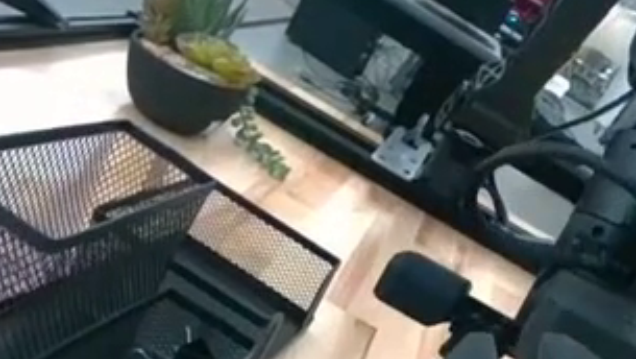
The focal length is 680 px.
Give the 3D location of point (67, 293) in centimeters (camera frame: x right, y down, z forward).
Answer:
(-11.7, 5.5, 34.8)

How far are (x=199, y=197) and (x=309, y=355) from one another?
0.117 meters

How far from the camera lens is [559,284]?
11.51 inches

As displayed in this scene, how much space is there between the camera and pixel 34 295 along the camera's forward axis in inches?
13.29

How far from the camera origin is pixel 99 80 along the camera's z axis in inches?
24.93

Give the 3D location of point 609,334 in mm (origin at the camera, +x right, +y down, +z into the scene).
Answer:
(125, 67, 270)

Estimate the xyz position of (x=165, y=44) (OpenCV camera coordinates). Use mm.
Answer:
(-124, -112, 620)

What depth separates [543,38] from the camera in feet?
2.037

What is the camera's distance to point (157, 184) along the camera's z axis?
410 mm

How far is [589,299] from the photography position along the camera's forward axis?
28.3 centimetres

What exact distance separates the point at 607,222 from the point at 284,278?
8.82 inches

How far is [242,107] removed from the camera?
65.4 cm

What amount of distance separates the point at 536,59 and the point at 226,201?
33.3cm

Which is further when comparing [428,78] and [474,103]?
[428,78]

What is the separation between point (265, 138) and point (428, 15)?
487mm

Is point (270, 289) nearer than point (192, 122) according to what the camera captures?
Yes

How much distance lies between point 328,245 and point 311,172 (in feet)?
0.461

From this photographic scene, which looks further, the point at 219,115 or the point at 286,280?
the point at 219,115

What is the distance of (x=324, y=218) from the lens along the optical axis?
61.3 centimetres

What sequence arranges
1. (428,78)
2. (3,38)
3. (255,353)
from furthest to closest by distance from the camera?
(428,78), (3,38), (255,353)

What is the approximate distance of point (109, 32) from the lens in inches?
28.42

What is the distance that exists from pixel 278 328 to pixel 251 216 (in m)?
0.101

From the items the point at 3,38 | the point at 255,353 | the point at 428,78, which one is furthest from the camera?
the point at 428,78
